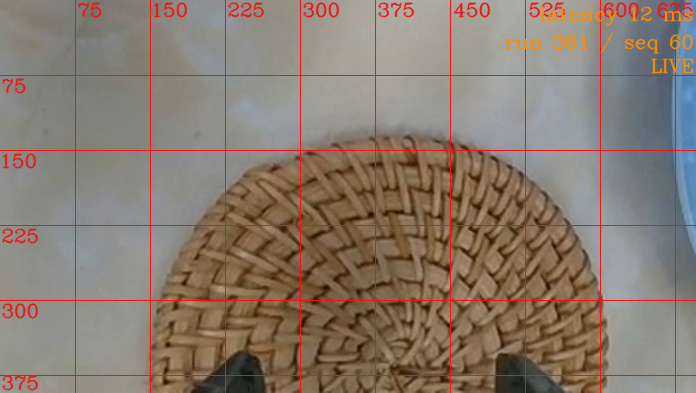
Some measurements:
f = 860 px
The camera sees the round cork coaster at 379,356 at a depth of one hundred seventy-six millimetres.
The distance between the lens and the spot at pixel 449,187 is one hundred seventy-eight millimetres.
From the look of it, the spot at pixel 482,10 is one hundred eighty-three millimetres from the camera.
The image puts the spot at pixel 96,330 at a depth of one hundred sixty-seven millimetres.
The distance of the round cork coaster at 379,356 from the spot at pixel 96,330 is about fifty-seven millimetres.
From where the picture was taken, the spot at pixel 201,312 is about one hundred sixty-eight millimetres away.
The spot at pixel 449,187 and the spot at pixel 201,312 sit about fifty-six millimetres from each other.
